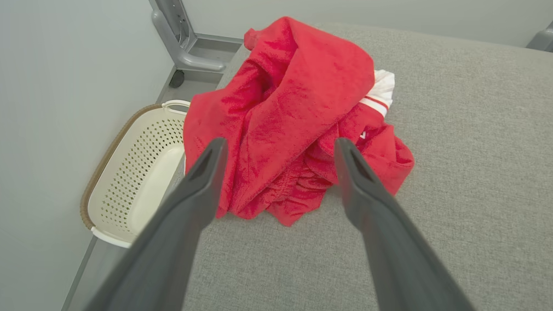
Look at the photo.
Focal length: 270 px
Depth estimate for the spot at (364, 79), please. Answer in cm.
21.0 cm from the camera.
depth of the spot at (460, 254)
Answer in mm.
It's roughly 251 mm from the lens.
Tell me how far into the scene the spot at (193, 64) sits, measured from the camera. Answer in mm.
Its depth is about 826 mm.
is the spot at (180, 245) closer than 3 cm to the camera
No
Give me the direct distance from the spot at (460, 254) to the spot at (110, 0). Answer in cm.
Looks like 70.5 cm.
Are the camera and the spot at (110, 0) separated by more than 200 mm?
Yes
